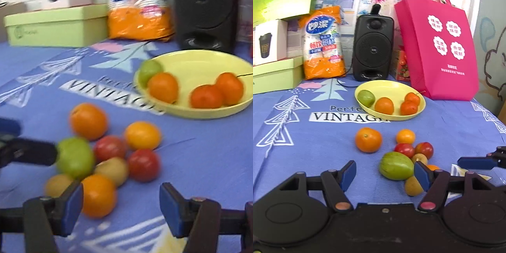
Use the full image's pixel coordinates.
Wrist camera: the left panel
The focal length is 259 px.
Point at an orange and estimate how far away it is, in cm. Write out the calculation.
Position in the image: (98, 195)
Opposite edges: (99, 174), (99, 218)
Size in the image = 218 - 174 = 44 px
Real size: about 3.3 cm
Distance = focal length * real size / size in the image = 259 * 3.3 / 44 = 19.4 cm
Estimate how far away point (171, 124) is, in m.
0.297
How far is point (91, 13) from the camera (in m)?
0.535
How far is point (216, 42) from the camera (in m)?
0.445
